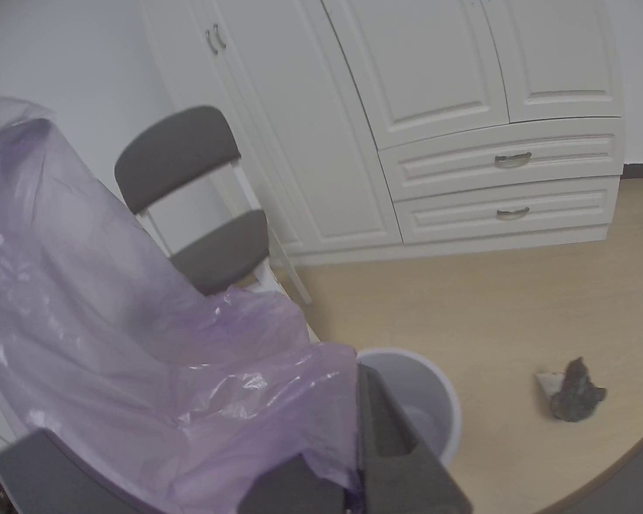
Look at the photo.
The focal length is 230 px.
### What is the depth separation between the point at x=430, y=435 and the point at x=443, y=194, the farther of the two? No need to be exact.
0.29 m

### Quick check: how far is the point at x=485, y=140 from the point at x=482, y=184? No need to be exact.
0.14 m

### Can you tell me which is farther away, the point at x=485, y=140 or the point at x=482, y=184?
The point at x=482, y=184

